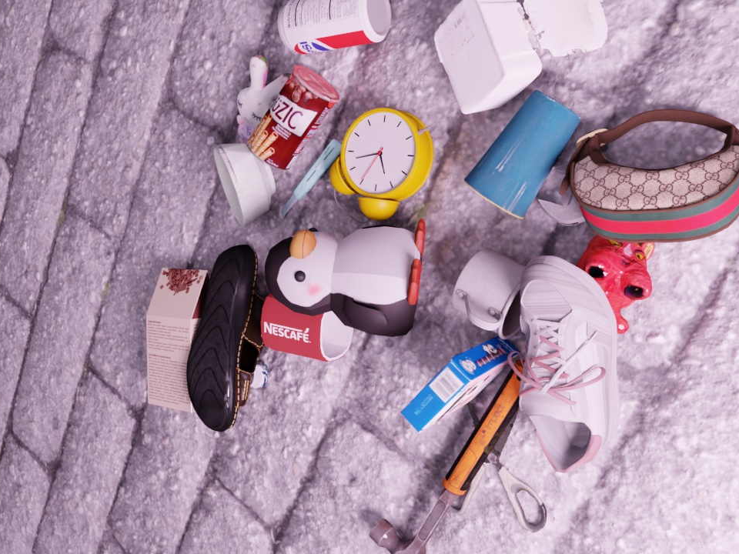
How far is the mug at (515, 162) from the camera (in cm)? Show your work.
Edge pixels: (555, 100), (490, 202)
Actual span ≈ 13.1 cm
Span in pixels = √((555 - 490)² + (202 - 100)²) = 121 px
Focal length ≈ 710 px
Distance from the camera = focal length · actual span / span in pixels = 710 · 13.1 / 121 = 76.9 cm
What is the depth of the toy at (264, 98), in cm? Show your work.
Edge pixels: (283, 75), (240, 141)
Actual span ≈ 11.0 cm
Span in pixels = √((283 - 240)² + (141 - 75)²) = 79 px
Distance from the camera = focal length · actual span / span in pixels = 710 · 11.0 / 79 = 98.9 cm
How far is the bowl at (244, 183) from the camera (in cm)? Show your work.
Edge pixels: (220, 144), (248, 223)
Actual span ≈ 11.6 cm
Span in pixels = √((248 - 220)² + (223 - 144)²) = 84 px
Distance from the camera = focal length · actual span / span in pixels = 710 · 11.6 / 84 = 98.0 cm
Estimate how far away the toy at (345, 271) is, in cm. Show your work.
Edge pixels: (264, 278), (420, 278)
Actual span ≈ 18.6 cm
Span in pixels = 420 - 264 = 156 px
Distance from the camera = focal length · actual span / span in pixels = 710 · 18.6 / 156 = 84.7 cm
